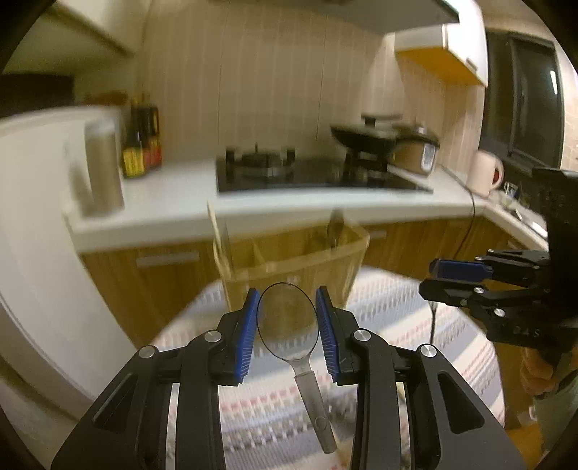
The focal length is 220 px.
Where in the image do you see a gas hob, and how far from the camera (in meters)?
[274,169], 0.644 meters

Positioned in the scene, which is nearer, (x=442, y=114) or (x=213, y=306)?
(x=213, y=306)

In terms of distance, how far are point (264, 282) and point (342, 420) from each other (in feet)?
0.671

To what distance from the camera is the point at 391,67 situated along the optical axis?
2.804 feet

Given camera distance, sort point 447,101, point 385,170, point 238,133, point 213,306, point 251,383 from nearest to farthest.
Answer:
point 251,383
point 213,306
point 385,170
point 238,133
point 447,101

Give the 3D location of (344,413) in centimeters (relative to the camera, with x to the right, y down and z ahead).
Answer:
(7.1, 22.0, 21.3)

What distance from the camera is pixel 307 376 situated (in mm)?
119

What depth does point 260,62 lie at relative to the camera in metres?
0.714

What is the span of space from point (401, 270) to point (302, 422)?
672mm

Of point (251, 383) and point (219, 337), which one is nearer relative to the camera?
point (219, 337)

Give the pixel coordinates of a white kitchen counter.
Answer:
(173,206)

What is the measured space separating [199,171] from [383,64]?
1.093m

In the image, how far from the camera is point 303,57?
74.7 cm

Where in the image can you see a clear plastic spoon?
(289,321)

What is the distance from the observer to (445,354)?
0.894 ft

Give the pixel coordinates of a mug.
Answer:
(485, 173)

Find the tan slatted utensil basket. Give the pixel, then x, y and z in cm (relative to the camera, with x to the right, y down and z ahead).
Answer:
(296, 267), at (0.8, 2.9, 23.5)

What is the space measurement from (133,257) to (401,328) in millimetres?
538

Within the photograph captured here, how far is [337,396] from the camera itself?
235 mm

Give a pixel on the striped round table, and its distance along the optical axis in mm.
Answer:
[397, 300], 382 mm

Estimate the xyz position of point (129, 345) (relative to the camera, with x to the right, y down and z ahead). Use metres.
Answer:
(-0.493, 0.325, 0.497)

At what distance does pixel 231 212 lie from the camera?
1.339 ft

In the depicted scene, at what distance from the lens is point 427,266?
0.803 m
